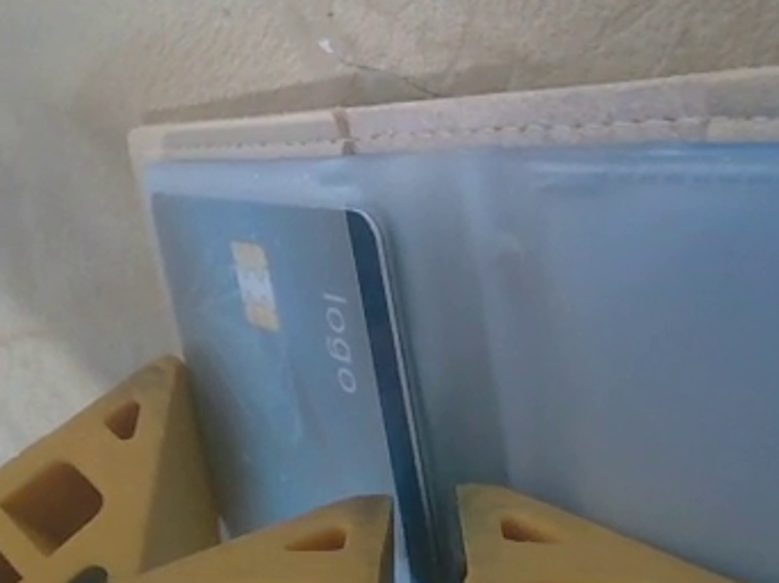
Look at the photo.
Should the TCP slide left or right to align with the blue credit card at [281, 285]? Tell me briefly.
I'd say left.
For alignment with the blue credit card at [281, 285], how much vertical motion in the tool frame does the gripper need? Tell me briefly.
1.2 cm up in the wrist view.
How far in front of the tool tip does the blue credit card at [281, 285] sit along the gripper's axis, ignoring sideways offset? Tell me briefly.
Close to 2.8 cm.
